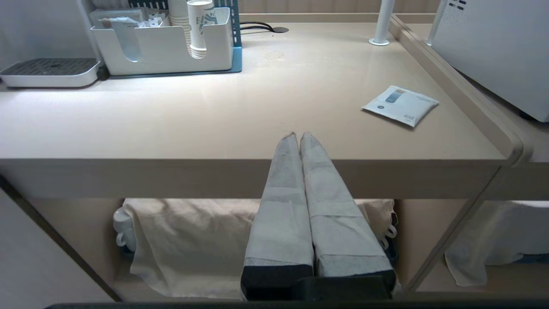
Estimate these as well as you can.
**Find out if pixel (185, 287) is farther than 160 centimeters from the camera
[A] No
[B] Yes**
A

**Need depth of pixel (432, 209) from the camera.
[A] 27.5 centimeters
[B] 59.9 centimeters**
B

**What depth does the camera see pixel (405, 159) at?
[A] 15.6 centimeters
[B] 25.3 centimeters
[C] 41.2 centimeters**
C

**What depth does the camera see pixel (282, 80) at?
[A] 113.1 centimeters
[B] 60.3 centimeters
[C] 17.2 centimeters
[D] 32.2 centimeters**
B

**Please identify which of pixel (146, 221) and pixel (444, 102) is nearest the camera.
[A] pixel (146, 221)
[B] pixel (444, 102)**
B

